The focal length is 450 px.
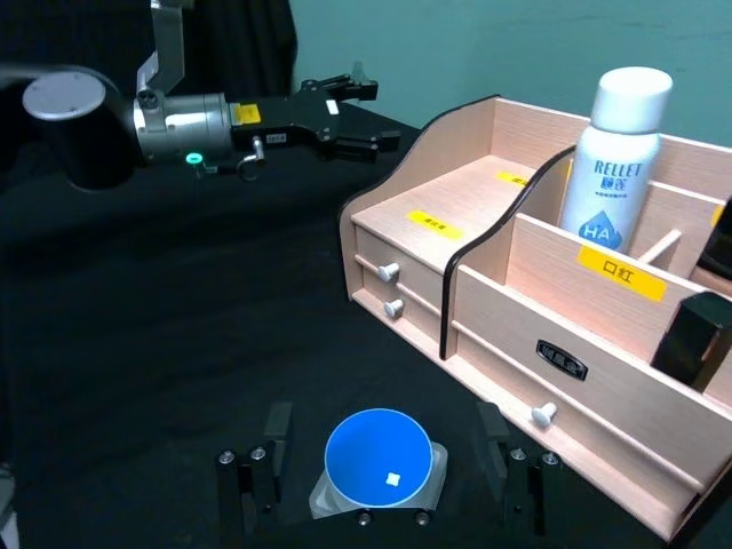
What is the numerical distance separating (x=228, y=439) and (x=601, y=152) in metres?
0.29

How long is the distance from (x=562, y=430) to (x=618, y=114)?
0.611 ft

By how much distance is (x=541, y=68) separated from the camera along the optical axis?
21.01 inches

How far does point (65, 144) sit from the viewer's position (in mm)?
349

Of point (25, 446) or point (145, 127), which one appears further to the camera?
point (145, 127)

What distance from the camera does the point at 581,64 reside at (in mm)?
492

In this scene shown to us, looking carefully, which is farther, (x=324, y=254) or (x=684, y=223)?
(x=324, y=254)

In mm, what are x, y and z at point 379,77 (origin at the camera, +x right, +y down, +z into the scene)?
(28, -349, 792)

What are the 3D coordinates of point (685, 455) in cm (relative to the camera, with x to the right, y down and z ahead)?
(15.0, 8.5, 20.8)

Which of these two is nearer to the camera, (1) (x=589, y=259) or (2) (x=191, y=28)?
(1) (x=589, y=259)

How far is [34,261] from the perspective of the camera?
495 mm

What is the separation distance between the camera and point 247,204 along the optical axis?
1.865 ft

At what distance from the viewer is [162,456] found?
0.29 metres

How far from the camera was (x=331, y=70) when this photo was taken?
91.2cm

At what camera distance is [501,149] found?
1.395 ft

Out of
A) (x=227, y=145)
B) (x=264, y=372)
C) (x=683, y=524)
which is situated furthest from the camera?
(x=227, y=145)

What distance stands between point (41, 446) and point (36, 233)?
1.121 ft

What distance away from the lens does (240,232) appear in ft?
1.68

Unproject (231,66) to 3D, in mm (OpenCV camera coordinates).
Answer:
(-283, -448, 963)

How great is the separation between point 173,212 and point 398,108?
42.8 centimetres

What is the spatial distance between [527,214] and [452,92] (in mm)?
423

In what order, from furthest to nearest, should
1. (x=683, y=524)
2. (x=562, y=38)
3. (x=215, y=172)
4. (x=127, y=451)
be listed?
(x=562, y=38) → (x=215, y=172) → (x=127, y=451) → (x=683, y=524)

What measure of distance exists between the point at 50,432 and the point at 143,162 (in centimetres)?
22.2
